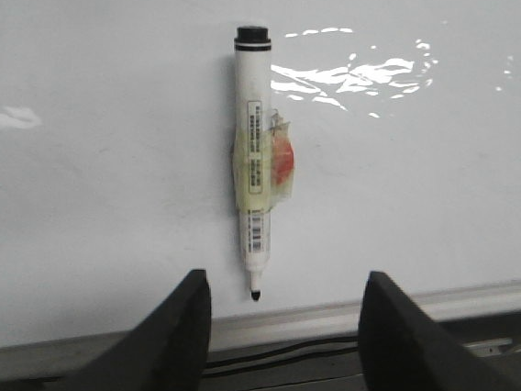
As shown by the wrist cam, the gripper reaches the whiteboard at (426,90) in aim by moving up.
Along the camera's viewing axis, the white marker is 20.3 cm out.
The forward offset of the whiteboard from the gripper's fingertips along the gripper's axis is 13.2 cm.
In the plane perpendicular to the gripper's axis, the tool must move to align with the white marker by 1.4 cm left and 0.8 cm up.
